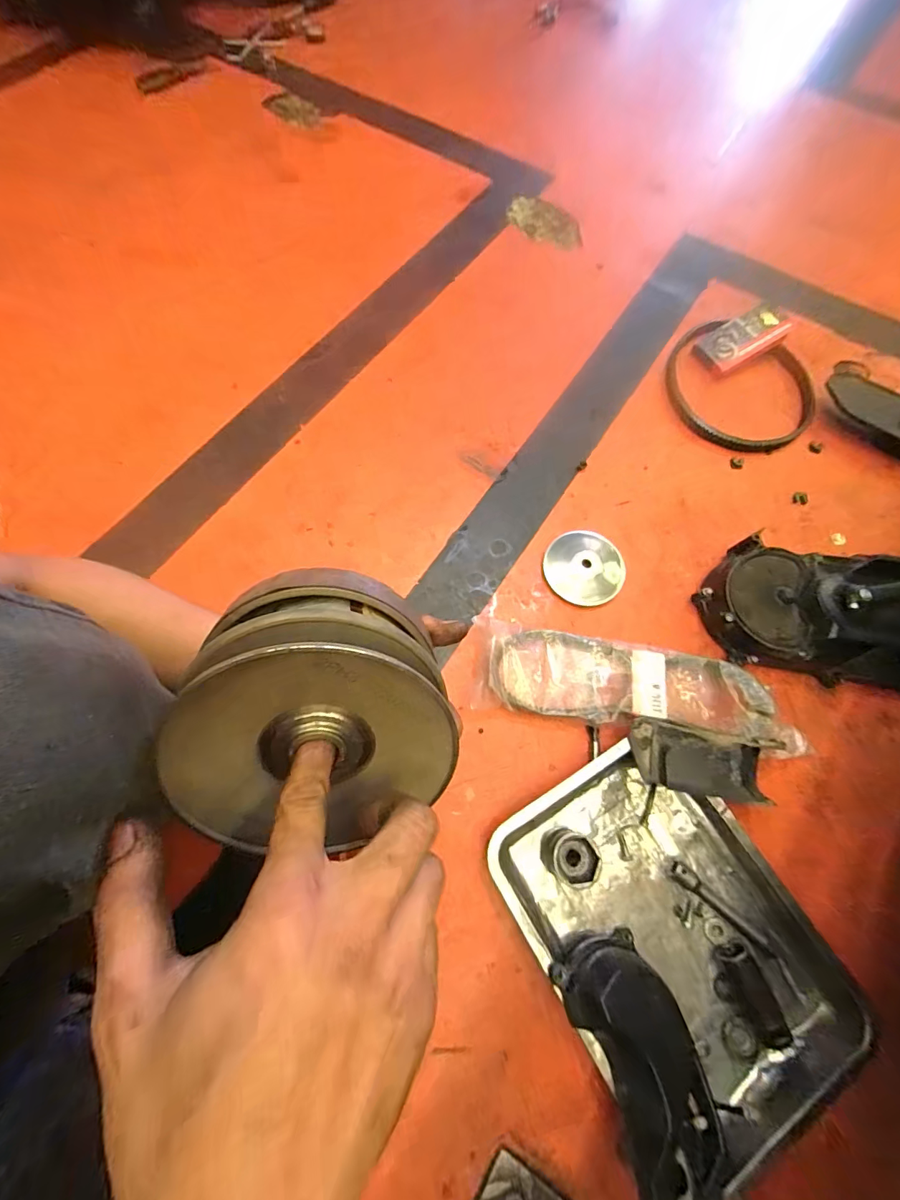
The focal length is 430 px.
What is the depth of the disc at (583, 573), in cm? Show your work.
Edges: (541, 569), (625, 569)
Actual size across the line of sight ≈ 11.9 cm
Size in pixels = 625 - 541 = 84 px
Depth = focal length × actual size / size in pixels = 430 × 11.9 / 84 = 60.9 cm
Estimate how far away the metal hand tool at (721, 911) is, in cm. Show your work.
Edges: (670, 864), (777, 956)
Actual size across the line of sight ≈ 15.3 cm
Size in pixels = √((777 - 670)² + (956 - 864)²) = 141 px
Depth = focal length × actual size / size in pixels = 430 × 15.3 / 141 = 46.7 cm
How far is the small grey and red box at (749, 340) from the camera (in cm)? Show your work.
Edges: (704, 364), (786, 317)
Actual size across the line of sight ≈ 16.8 cm
Size in pixels = √((786 - 704)² + (364 - 317)²) = 95 px
Depth = focal length × actual size / size in pixels = 430 × 16.8 / 95 = 76.0 cm
